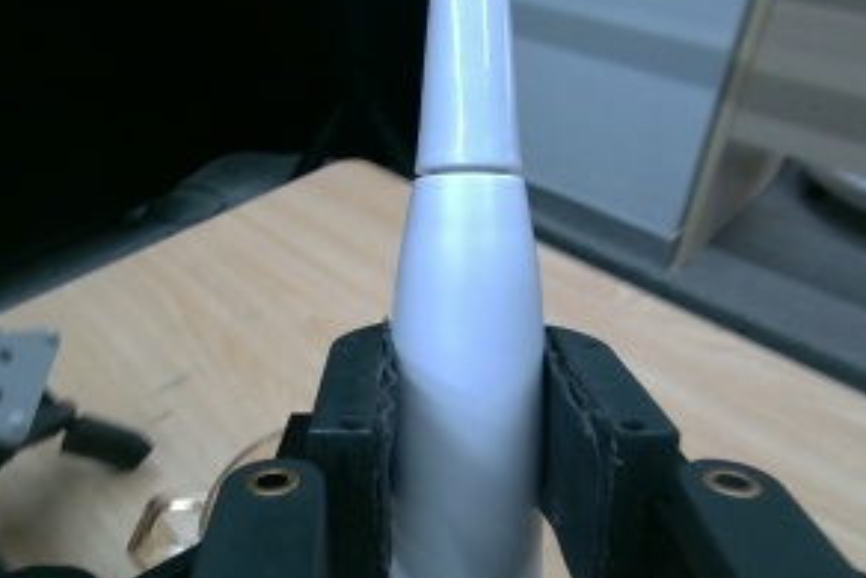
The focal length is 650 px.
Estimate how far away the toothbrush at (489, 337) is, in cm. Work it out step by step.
Actual size ≈ 2.1 cm
Endpoints: (395, 337), (541, 337)
Size in pixels = 541 − 395 = 146 px
Depth = focal length × actual size ÷ size in pixels = 650 × 2.1 ÷ 146 = 9.3 cm
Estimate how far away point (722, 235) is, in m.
1.551
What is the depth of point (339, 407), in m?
0.080
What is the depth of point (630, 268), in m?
1.457
